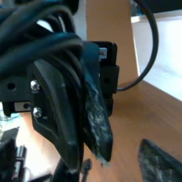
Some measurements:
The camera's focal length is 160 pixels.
- sensor-to-surface at 19,146 distance: 713 millimetres
- the surface at 131,156/the surface at 37,131 closer to camera: The surface at 37,131
- the surface at 108,171 ↔ the surface at 131,156 distance: 93 millimetres
- depth to the surface at 143,163: 91 millimetres
- which farther the surface at 88,28 vs the surface at 108,171: The surface at 88,28
- the surface at 119,72 range from camera: 1092 millimetres
